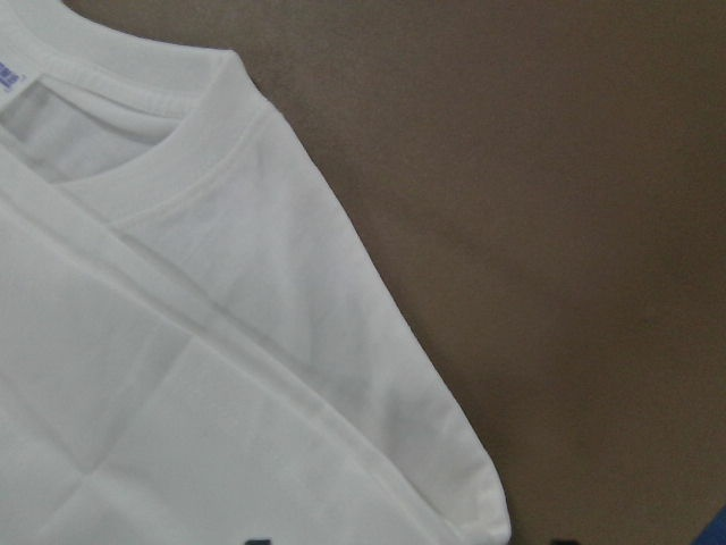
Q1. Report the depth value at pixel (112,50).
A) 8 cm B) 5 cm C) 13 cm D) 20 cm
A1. D) 20 cm

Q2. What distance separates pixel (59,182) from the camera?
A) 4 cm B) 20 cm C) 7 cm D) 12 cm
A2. B) 20 cm

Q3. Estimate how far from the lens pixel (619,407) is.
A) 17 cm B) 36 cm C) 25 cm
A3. A) 17 cm

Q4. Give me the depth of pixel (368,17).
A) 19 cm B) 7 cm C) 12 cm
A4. A) 19 cm

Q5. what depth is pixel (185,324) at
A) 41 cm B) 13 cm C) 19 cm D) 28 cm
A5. C) 19 cm

